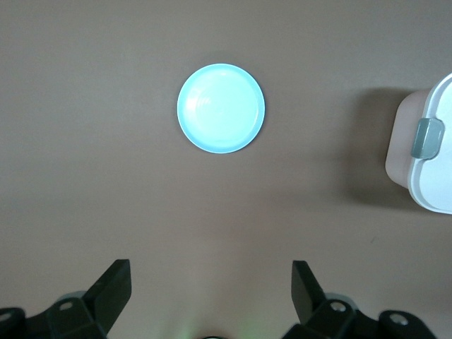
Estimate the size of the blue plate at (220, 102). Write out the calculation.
True span ≈ 18.5 cm
Edge pixels: (221, 63), (221, 152)
Span in pixels = 152 - 63 = 89 px
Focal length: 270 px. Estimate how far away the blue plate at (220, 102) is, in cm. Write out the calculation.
Depth = focal length · true span / span in pixels = 270 · 18.5 / 89 = 56.1 cm
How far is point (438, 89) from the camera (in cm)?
42.8
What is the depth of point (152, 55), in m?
0.582
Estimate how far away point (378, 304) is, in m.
0.663
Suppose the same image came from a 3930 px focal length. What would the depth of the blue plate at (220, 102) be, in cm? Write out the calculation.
Depth = focal length · true span / span in pixels = 3930 · 18.5 / 89 = 816.9 cm
